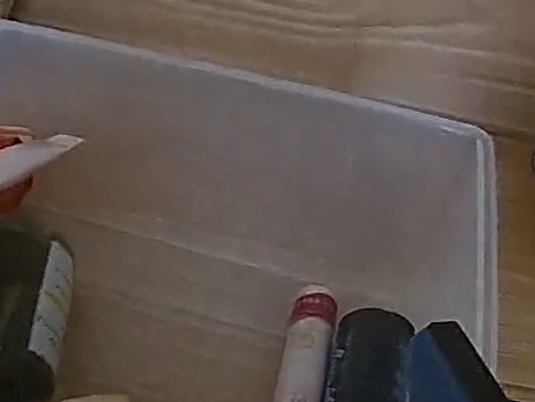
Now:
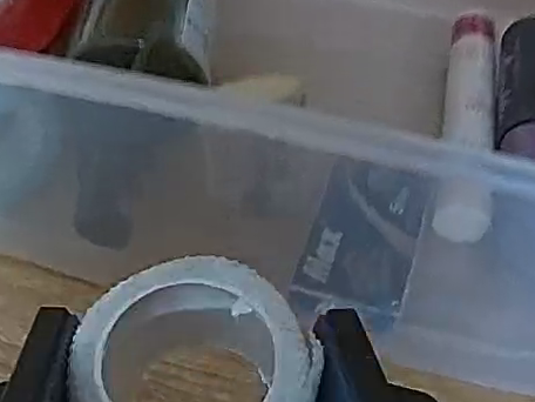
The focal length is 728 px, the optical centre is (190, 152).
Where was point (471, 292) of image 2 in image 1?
out of view
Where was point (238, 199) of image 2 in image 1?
out of view
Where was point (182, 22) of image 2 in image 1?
[31, 318]
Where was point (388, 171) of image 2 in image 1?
out of view
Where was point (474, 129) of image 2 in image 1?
out of view
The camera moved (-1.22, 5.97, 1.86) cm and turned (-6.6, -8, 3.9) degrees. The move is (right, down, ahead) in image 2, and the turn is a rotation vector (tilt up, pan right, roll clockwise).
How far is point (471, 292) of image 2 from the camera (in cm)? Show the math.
Same point in image 1: out of view, so can't triangulate
Estimated depth ≈ 12.7 cm
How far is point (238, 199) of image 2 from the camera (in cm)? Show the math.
Same point in image 1: out of view, so can't triangulate
Estimated depth ≈ 13.2 cm
